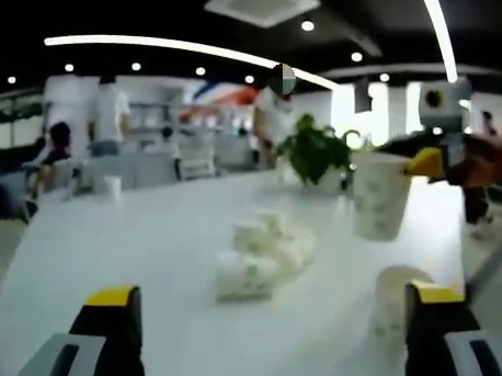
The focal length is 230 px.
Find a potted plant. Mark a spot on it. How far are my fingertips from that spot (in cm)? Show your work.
Where the fingertips would meet: pixel (262, 278), depth ~ 12.4 cm
Potted plant: pixel (317, 154), depth ~ 85.1 cm
Ahead = object depth - fingertip depth = 85.1 - 12.4 = 72.7 cm
Right of the fingertips ~ 19.0 cm
Down from the fingertips ~ -17.8 cm
Distance = sqrt(ahead**2 + right**2 + down**2) = sqrt(72.7**2 + 19.0**2 + (-17.8)**2) = 77.2 cm
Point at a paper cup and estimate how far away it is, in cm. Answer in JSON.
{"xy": [380, 182], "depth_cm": 19.9}
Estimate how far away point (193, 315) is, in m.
0.271
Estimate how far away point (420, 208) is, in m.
0.732
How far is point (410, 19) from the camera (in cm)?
223.2
